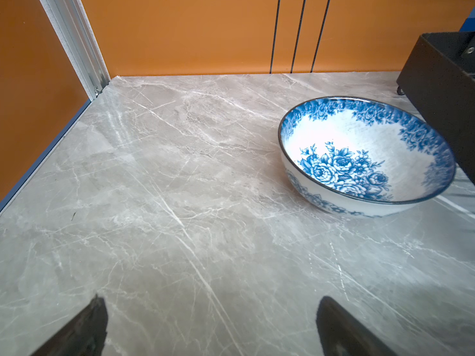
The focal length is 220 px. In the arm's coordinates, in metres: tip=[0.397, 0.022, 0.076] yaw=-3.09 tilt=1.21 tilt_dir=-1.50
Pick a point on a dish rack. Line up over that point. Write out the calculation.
Dish rack: at (465, 75)
Spot straight below the gripper: (217, 341)
Error right in the picture ≈ 0.225 m
Error up in the picture ≈ 0.167 m
Picture right, in the arm's axes = (cos(yaw), sin(yaw)) = (cos(-3.09), sin(-3.09)) = (-0.999, -0.052)
Picture up, in the arm's axes = (-sin(yaw), cos(yaw)) = (0.052, -0.999)
Move = error right · picture right + error up · picture up = 0.225 · (-0.999, -0.052) + 0.167 · (0.052, -0.999) = (-0.216, -0.179) m
New position = tip + move = (0.397, 0.022) + (-0.216, -0.179) = (0.181, -0.157) m
Length of the move = √((-0.216)² + (-0.179)²) = 0.281 m
Lined up already (within 0.02 m)? 0.281 ≥ 0.02, so no
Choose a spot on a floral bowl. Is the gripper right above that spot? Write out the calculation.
Floral bowl: at (368, 162)
Spot straight below the gripper: (217, 341)
Error right in the picture ≈ 0.148 m
Error up in the picture ≈ 0.128 m
Picture right, in the arm's axes = (cos(yaw), sin(yaw)) = (cos(-3.09), sin(-3.09)) = (-0.999, -0.052)
Picture up, in the arm's axes = (-sin(yaw), cos(yaw)) = (0.052, -0.999)
Move = error right · picture right + error up · picture up = 0.148 · (-0.999, -0.052) + 0.128 · (0.052, -0.999) = (-0.141, -0.136) m
New position = tip + move = (0.397, 0.022) + (-0.141, -0.136) = (0.256, -0.114) m
Length of the move = √((-0.141)² + (-0.136)²) = 0.196 m
Lined up (within 0.02 m)? 0.196 ≥ 0.02, so no
